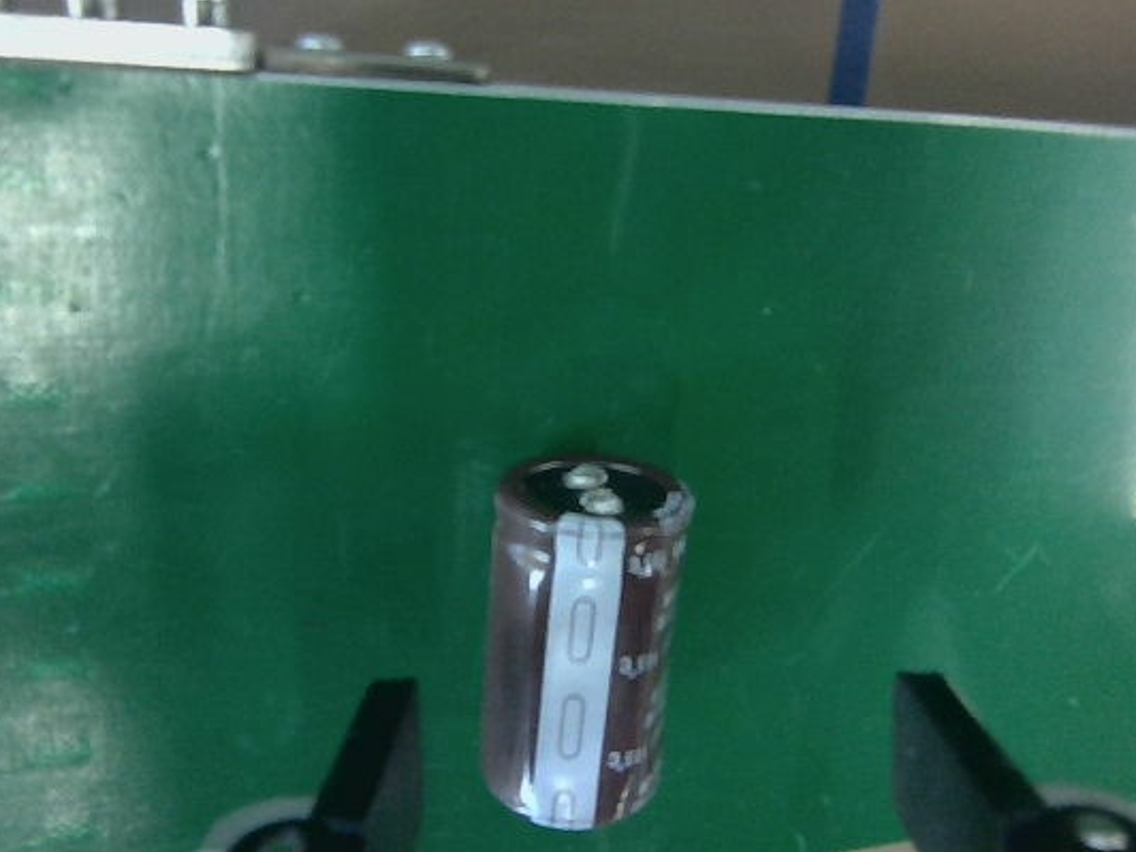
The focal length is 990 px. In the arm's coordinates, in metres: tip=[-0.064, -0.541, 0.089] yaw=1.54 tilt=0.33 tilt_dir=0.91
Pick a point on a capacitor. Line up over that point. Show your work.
Capacitor: pixel (590, 541)
Spot straight below the gripper: (650, 716)
Error right in the picture ≈ -0.011 m
Error up in the picture ≈ 0.035 m
Picture right, in the arm's axes = (cos(yaw), sin(yaw)) = (cos(1.54), sin(1.54)) = (0.031, 1.000)
Picture up, in the arm's axes = (-sin(yaw), cos(yaw)) = (-1.000, 0.031)
Move = error right · picture right + error up · picture up = -0.011 · (0.031, 1.000) + 0.035 · (-1.000, 0.031) = (-0.035, -0.010) m
Goal = tip + move = (-0.064, -0.541) + (-0.035, -0.010) = (-0.099, -0.551) m
Distance to move = √((-0.035)² + (-0.010)²) = 0.036 m
Lined up before moving (within 0.02 m)? 0.036 ≥ 0.02, so no
